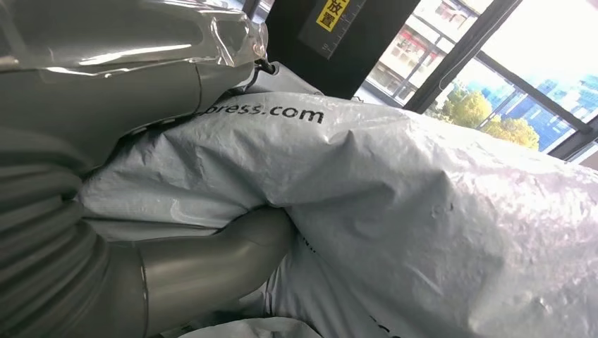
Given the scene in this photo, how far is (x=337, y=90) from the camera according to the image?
14.11 inches

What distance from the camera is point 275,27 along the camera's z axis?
34.9cm
